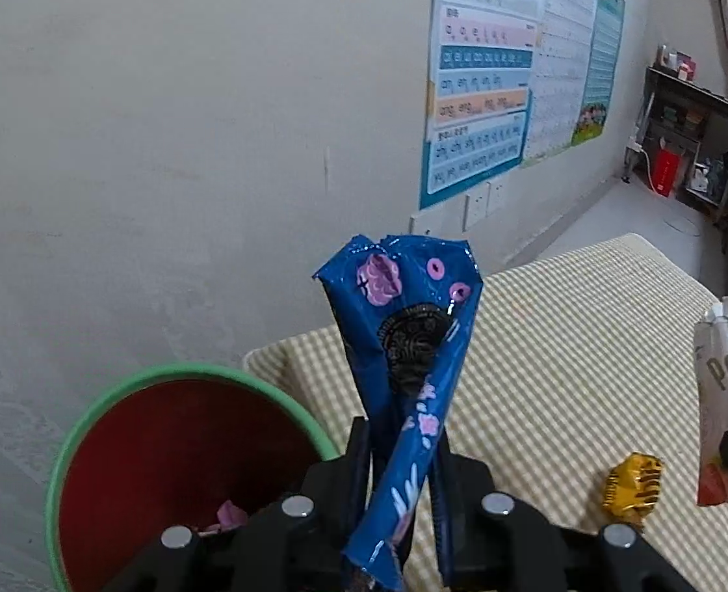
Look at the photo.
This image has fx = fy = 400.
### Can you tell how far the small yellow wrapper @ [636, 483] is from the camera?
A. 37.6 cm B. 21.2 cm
B. 21.2 cm

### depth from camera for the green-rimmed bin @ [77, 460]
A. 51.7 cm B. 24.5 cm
B. 24.5 cm

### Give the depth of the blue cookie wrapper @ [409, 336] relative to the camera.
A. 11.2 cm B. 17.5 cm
A. 11.2 cm

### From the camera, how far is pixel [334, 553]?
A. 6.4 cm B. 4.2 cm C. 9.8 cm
A. 6.4 cm

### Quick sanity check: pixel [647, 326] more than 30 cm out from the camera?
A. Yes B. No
A. Yes

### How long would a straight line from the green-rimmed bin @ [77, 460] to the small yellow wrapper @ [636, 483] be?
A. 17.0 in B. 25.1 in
A. 17.0 in

